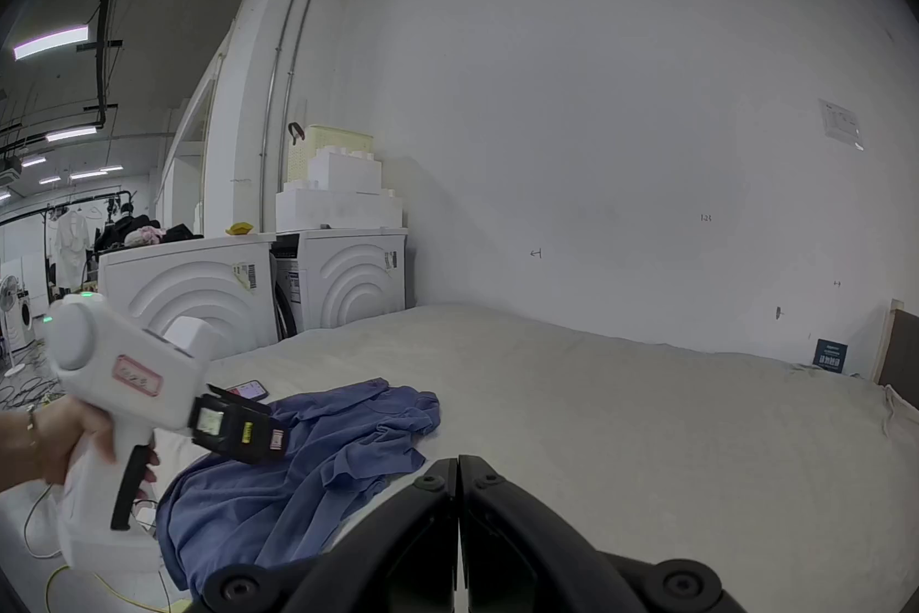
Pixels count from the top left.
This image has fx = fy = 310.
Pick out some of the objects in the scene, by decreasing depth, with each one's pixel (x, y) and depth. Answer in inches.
yellow plastic bin: [317, 137]; 43.9 in
white washing machine: [327, 278]; 41.7 in
white foam box: [331, 170]; 40.6 in
white foam box: [297, 209]; 37.0 in
smartphone: [253, 389]; 21.6 in
blue shirt: [342, 445]; 16.6 in

